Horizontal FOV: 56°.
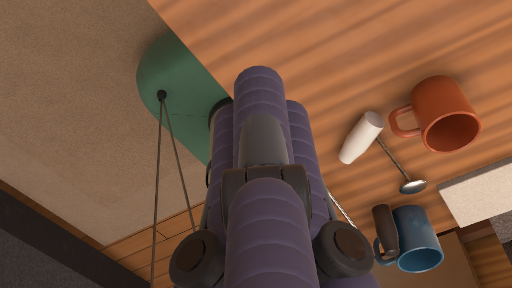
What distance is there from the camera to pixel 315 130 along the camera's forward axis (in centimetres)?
74.0

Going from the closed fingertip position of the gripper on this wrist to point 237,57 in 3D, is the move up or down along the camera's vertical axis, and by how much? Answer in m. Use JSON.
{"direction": "up", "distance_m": 0.112}

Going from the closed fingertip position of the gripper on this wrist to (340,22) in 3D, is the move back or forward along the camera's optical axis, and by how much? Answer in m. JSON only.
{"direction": "forward", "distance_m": 0.480}

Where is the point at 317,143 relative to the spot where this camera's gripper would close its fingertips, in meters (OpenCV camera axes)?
(0.096, 0.003, 0.627)

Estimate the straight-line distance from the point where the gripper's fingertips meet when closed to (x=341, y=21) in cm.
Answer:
51.4

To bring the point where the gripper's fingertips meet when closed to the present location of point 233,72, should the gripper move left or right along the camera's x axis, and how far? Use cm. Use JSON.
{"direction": "left", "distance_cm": 3.2}

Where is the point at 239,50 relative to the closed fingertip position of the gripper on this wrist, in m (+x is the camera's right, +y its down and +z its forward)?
(-0.023, -0.120, 0.504)

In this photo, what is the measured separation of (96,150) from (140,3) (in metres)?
0.629

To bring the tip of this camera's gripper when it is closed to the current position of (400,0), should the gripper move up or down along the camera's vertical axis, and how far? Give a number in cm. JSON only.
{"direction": "up", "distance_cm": 17.3}

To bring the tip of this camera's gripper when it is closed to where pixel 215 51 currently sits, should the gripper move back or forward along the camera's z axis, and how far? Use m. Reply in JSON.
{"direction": "forward", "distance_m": 0.504}

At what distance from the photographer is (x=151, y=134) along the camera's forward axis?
5.594 ft

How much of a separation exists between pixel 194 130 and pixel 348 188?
0.698 metres

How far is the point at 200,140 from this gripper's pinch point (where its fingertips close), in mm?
1340

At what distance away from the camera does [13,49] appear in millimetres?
1449

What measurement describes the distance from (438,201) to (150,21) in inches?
37.30

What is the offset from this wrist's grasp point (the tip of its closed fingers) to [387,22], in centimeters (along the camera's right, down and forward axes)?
(16.6, -15.1, 48.2)

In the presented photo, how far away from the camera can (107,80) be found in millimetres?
1538

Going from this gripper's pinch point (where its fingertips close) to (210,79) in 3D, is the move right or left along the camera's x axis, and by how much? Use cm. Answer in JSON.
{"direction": "left", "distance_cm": 12.6}

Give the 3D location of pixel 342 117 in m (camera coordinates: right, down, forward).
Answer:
(0.130, -0.040, 0.723)

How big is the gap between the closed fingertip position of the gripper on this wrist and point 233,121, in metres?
0.013
